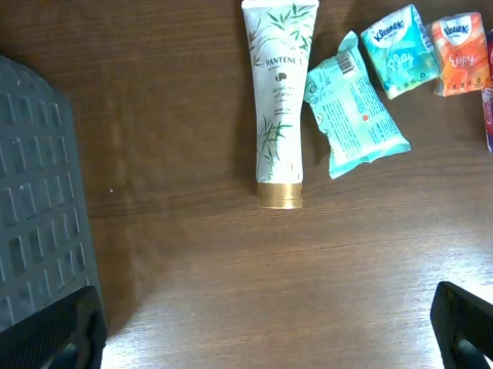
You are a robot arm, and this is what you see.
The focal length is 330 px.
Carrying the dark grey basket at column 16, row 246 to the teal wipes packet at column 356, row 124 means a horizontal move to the right in the frame.
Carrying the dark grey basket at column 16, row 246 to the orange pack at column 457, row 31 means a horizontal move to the right in the frame.
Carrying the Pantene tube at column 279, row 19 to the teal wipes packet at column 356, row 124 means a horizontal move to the right in the frame.
